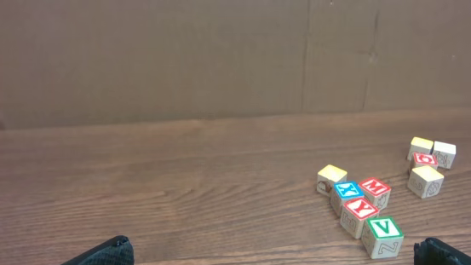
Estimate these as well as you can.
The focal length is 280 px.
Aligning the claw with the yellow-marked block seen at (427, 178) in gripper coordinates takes 20.2cm right and 11.6cm down.
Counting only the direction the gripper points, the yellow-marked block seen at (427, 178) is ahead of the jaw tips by 24.1cm.
